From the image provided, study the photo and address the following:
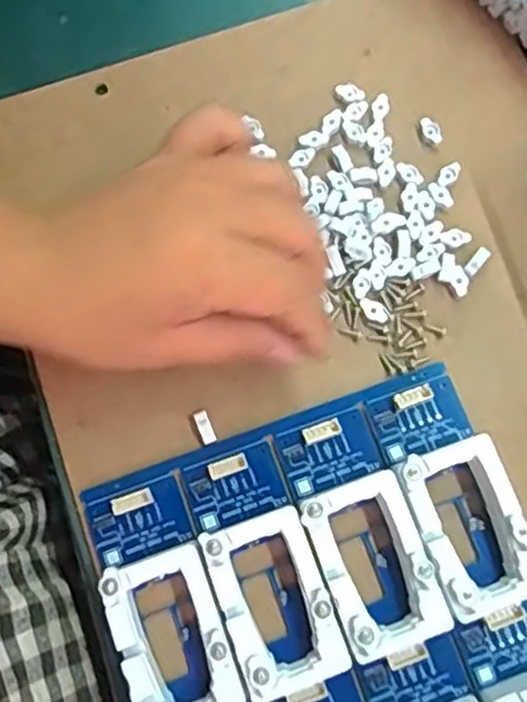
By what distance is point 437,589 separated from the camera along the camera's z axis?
271mm

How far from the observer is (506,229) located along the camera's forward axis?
32.0 cm

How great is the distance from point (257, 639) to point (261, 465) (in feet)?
0.217

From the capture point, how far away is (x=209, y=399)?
0.992ft

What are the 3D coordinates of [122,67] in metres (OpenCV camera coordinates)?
(-0.068, -0.138, 0.336)

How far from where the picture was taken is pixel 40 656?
279 mm

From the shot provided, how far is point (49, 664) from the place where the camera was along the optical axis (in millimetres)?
282

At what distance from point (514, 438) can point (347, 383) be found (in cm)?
7.3

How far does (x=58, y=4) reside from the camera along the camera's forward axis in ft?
1.121

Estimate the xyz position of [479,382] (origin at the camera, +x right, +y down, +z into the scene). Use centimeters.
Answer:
(9.3, 1.3, 30.6)

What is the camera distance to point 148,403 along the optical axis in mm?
302

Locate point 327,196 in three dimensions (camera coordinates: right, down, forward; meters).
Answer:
(0.029, -0.070, 0.316)

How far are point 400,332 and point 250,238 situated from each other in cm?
10.1

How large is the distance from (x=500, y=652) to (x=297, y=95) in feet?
0.837

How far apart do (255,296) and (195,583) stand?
116mm

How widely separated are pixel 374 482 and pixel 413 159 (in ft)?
0.488

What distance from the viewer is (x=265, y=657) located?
266 mm

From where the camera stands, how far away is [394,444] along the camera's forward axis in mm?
298
